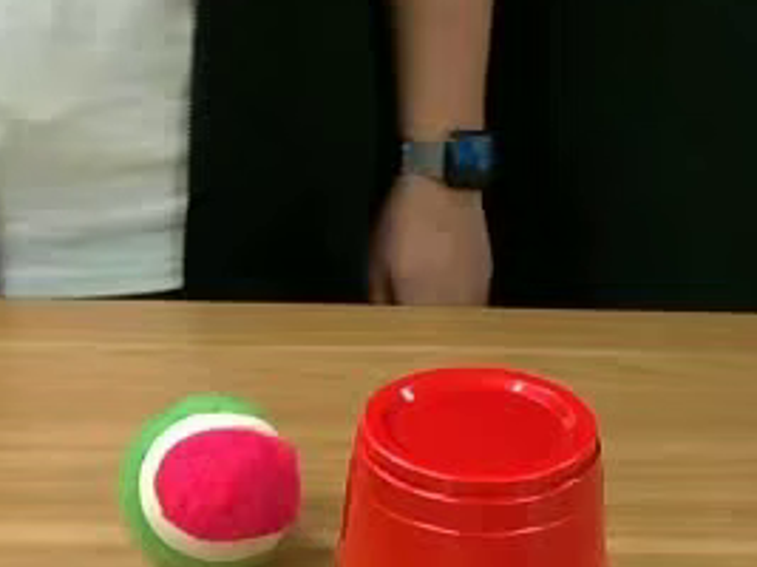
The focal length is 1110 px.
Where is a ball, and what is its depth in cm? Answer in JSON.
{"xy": [208, 491], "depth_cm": 37.3}
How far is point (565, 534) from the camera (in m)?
0.267
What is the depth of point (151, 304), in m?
0.638
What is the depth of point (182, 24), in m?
0.640
